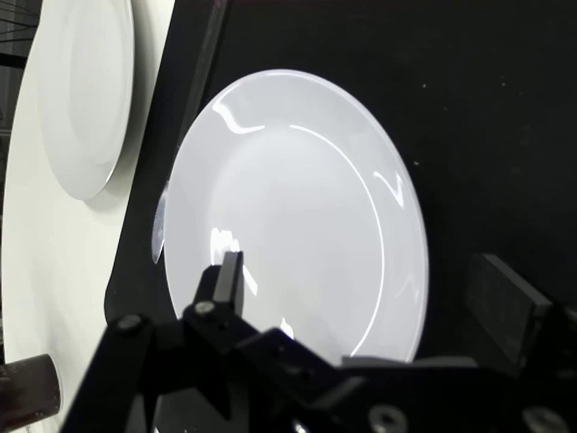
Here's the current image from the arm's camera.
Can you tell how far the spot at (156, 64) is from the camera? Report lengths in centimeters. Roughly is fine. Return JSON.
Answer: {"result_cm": 32}
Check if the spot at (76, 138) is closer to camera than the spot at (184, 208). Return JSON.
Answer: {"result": false}
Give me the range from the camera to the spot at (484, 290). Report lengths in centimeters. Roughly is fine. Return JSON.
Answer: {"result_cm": 15}
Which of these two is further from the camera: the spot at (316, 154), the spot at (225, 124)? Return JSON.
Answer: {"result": "spot at (225, 124)"}
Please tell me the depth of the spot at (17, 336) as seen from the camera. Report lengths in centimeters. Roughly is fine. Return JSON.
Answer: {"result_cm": 73}
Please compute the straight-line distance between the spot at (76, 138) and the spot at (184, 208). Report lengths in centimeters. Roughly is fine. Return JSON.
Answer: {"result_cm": 23}
